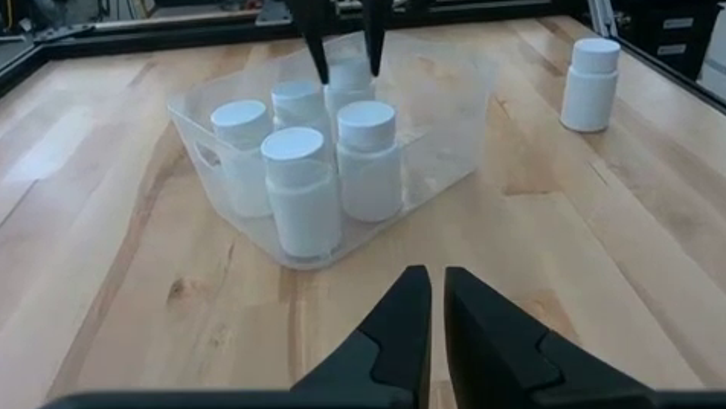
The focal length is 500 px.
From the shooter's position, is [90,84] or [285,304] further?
[90,84]

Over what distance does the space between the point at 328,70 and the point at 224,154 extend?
0.11 m

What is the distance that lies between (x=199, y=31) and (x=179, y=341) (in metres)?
0.55

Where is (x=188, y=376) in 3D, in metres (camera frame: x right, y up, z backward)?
(-0.087, -0.086, -0.253)

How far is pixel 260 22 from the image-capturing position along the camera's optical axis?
703mm

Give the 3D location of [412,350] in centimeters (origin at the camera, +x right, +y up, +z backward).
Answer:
(0.7, -2.0, -6.7)

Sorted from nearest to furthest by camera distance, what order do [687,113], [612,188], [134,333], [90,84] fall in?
[134,333] → [612,188] → [687,113] → [90,84]

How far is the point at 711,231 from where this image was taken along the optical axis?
0.994 feet

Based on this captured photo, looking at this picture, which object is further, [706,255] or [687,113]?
[687,113]

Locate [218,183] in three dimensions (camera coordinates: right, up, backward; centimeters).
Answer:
(-9.4, 1.4, -33.0)

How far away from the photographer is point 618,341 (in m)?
0.24

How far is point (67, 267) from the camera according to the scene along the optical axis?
0.33 metres

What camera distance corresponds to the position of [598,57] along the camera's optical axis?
15.05 inches

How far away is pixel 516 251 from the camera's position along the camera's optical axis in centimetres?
30.4

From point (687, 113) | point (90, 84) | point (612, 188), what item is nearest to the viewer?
point (612, 188)

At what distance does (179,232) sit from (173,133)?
16.5cm

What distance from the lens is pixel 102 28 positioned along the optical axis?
2.450 ft

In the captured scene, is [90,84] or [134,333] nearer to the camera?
[134,333]

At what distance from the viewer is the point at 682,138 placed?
0.40m

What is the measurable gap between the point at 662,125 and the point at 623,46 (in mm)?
207

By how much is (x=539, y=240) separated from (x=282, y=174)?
16.5 cm

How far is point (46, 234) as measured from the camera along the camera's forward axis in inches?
14.30

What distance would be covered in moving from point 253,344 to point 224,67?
443 millimetres
